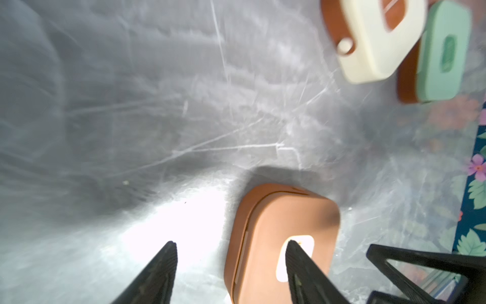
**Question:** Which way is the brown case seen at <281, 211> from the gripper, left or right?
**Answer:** Pretty sure it's right.

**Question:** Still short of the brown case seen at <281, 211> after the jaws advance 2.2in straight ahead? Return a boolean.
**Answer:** false

